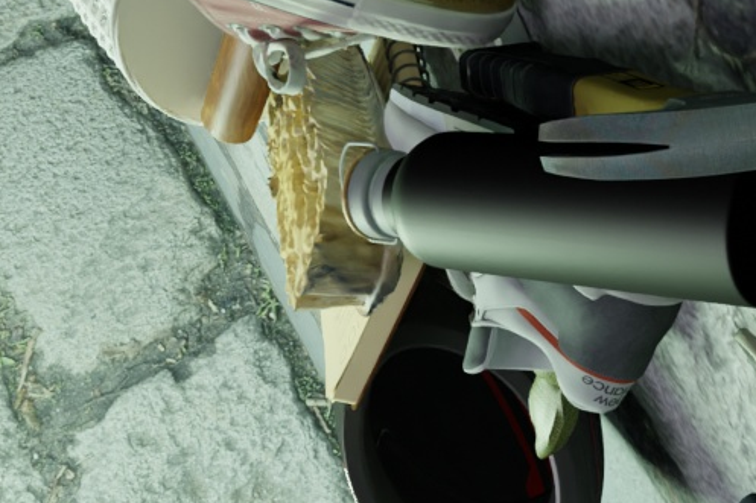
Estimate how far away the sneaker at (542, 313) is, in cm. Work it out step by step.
Edge pixels: (385, 108), (644, 373)
True size across the view ≈ 18.4 cm
Apparent size = √((644 − 385)² + (373 − 108)²) = 371 px
Focal length ≈ 1400 px
Distance from the camera = focal length × true size ÷ apparent size = 1400 × 18.4 ÷ 371 = 69.4 cm
